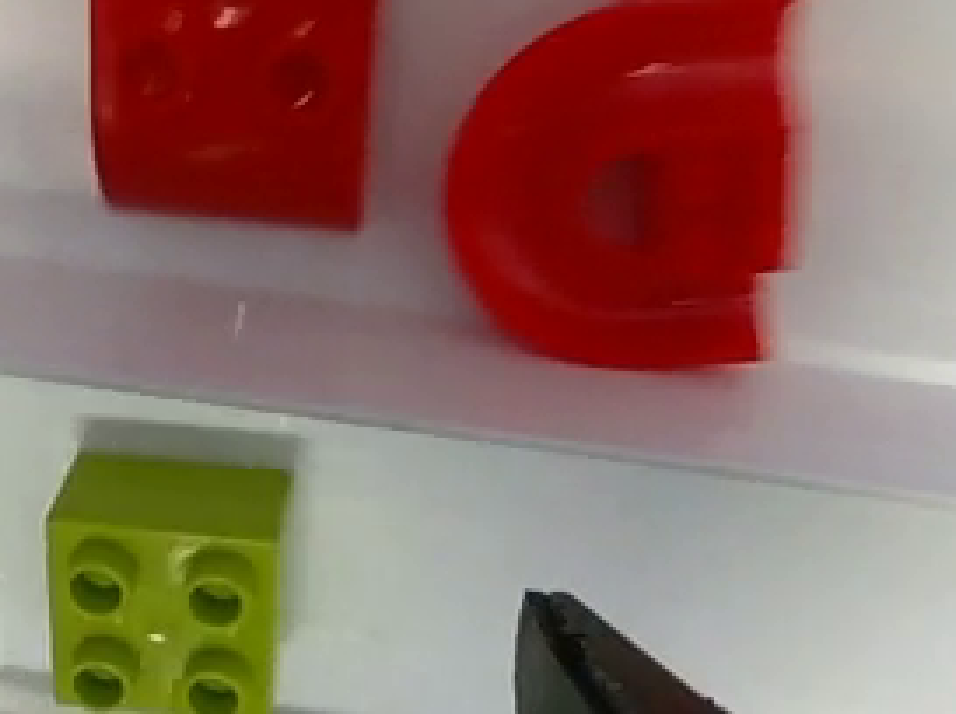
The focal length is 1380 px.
If I crop a thin strip at a time from the left side, which of the red half-round lego near (625,159) or the green lego near (162,547) stays in the picture longer? Return JSON.
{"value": "the red half-round lego"}
Would a block dropped immediately to the image-left of the green lego near (162,547) crowd the space between the green lego near (162,547) and the red half-round lego near (625,159)? Return JSON.
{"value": "no"}
